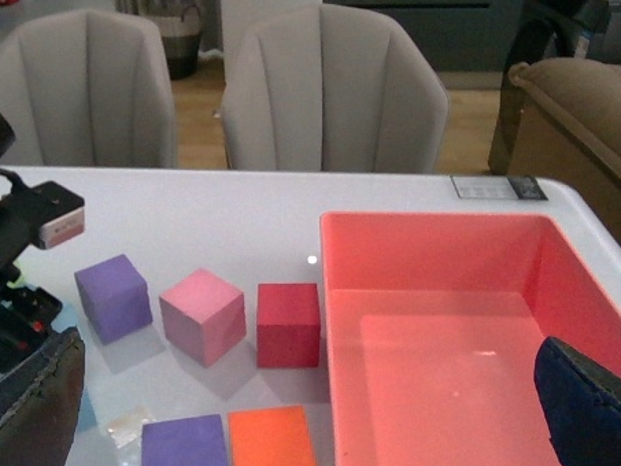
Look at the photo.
how much behind the spot at pixel column 220, row 272 is the spot at pixel column 80, row 59
~37.1 cm.
Would you say the spot at pixel column 496, row 376 or the spot at pixel column 410, row 59 is farther from the camera?
The spot at pixel column 410, row 59.
How far is the spot at pixel column 543, row 326 from where the picture was taken?
~60.2 cm.
